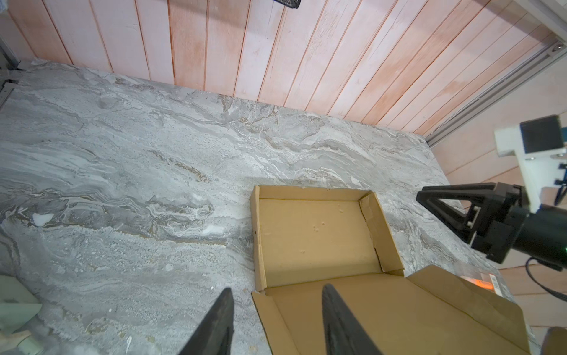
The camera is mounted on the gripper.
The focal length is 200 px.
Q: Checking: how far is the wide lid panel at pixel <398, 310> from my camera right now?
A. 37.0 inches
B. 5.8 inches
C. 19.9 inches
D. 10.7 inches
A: D. 10.7 inches
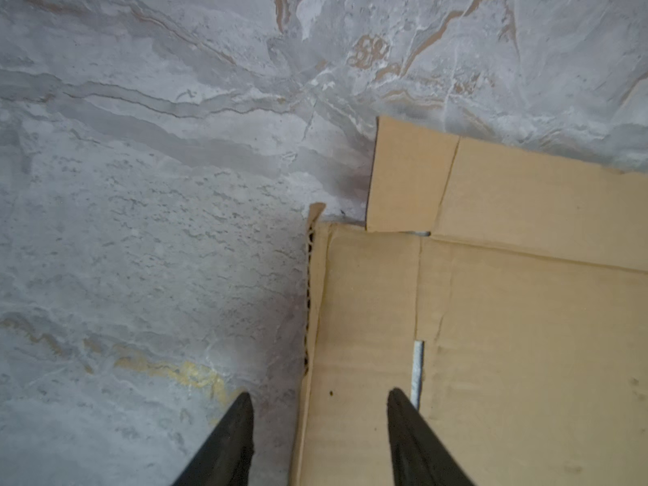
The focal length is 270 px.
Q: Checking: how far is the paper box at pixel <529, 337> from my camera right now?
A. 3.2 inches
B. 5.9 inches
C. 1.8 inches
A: B. 5.9 inches
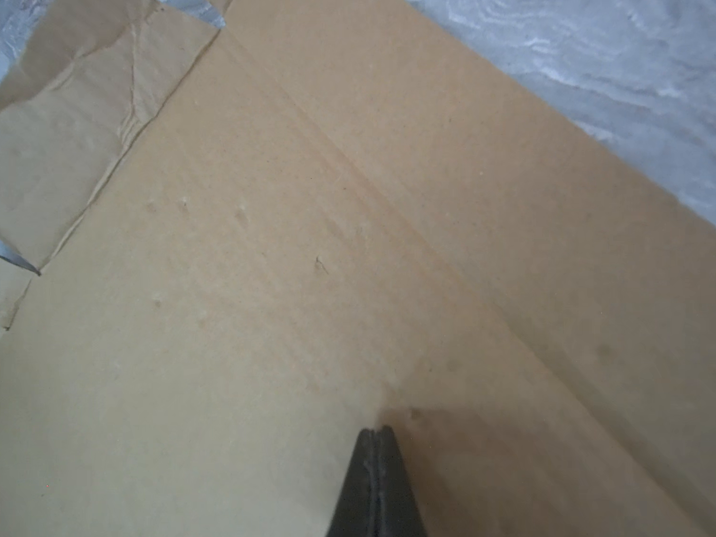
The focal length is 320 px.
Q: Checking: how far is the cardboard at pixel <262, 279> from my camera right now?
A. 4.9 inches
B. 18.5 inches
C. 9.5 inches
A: A. 4.9 inches
